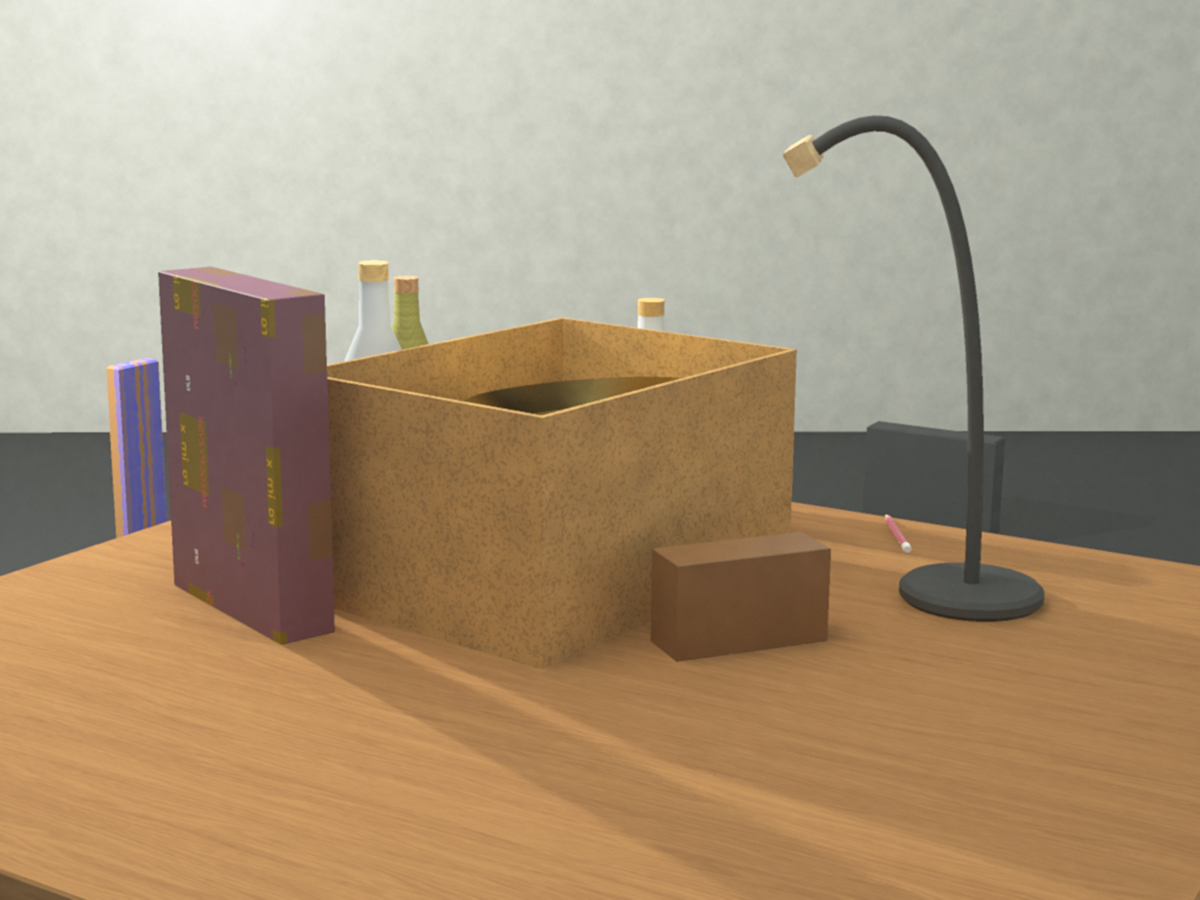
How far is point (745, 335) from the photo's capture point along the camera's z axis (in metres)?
5.100

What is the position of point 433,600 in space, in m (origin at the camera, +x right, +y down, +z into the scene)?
(-0.148, 0.134, 1.566)

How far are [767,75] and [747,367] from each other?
339.5 centimetres

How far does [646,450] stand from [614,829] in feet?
1.483

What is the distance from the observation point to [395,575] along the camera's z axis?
1.590 metres

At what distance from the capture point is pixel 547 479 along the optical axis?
146.6 centimetres

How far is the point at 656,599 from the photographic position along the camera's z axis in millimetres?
1549

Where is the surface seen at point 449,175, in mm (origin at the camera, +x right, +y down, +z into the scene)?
(-424, -773, 4958)

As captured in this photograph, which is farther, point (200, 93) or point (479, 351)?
point (200, 93)

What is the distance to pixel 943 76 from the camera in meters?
4.945

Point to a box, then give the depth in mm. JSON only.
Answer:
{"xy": [249, 448], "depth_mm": 1546}

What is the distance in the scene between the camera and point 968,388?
1639 millimetres

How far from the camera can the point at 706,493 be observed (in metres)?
1.665

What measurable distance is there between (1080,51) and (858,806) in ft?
13.494

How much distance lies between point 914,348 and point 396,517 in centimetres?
373.5

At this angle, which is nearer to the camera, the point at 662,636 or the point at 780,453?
the point at 662,636

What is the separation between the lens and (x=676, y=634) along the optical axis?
4.969 ft

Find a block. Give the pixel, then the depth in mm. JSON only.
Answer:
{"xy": [739, 595], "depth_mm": 1529}

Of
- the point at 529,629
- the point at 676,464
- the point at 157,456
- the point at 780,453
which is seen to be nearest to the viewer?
the point at 529,629
